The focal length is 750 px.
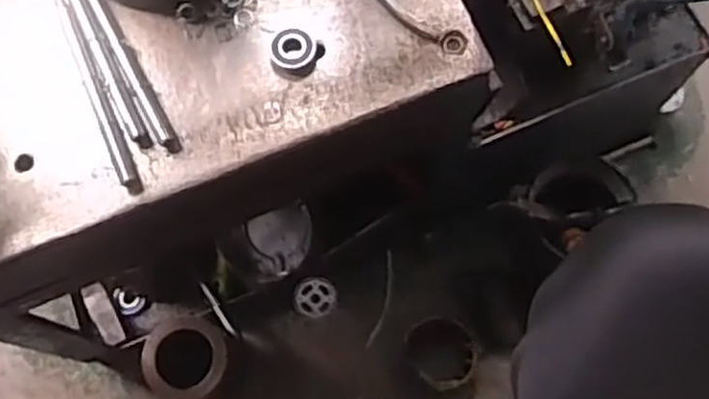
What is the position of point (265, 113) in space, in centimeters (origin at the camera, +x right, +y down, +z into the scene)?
(-6.5, -6.3, 54.3)

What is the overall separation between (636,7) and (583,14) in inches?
2.67

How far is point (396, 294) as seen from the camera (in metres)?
0.94

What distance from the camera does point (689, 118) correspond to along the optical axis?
3.277ft

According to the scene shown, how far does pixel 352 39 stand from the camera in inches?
22.08

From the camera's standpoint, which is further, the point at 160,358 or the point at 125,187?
the point at 160,358

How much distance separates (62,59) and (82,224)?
0.13 metres

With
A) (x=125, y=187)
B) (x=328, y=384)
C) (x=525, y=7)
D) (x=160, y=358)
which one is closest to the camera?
(x=125, y=187)

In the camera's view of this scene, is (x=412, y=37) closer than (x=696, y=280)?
No

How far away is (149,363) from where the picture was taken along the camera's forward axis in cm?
79.5

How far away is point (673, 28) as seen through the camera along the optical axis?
0.76 m

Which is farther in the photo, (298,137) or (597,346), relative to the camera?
(298,137)

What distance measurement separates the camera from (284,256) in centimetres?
91.7

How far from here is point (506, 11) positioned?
2.229 feet

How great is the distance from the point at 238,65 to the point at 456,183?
455 mm

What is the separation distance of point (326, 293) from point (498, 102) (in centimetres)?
33.8

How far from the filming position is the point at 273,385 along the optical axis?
916 mm

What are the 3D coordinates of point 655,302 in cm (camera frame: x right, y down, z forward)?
(18.7, 6.4, 47.7)

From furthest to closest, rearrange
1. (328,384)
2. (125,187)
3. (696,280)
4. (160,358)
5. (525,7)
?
(328,384), (160,358), (525,7), (125,187), (696,280)

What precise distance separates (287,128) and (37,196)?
0.594 feet

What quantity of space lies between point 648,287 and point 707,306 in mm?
38

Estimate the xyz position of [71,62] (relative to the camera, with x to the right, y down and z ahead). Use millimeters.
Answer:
(-209, -101, 547)

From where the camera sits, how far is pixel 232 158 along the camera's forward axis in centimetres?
53.7
